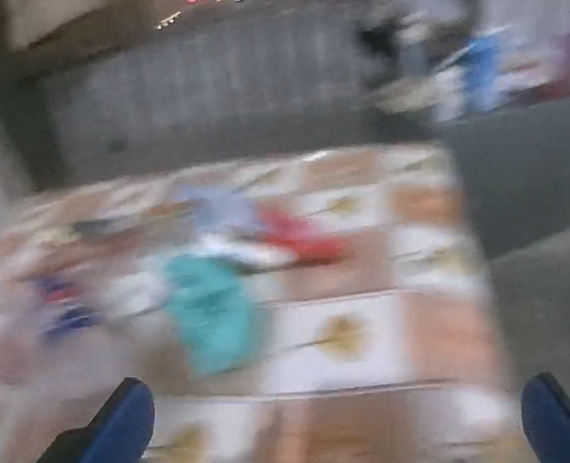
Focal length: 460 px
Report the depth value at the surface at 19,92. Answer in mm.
Around 2202 mm.
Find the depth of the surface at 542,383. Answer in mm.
Around 87 mm.
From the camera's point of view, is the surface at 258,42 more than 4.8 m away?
No.
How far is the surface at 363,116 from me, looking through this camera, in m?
Around 2.356 m.
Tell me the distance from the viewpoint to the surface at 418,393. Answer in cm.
Around 26.6 cm.
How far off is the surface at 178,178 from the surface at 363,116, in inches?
Around 72.9 in.
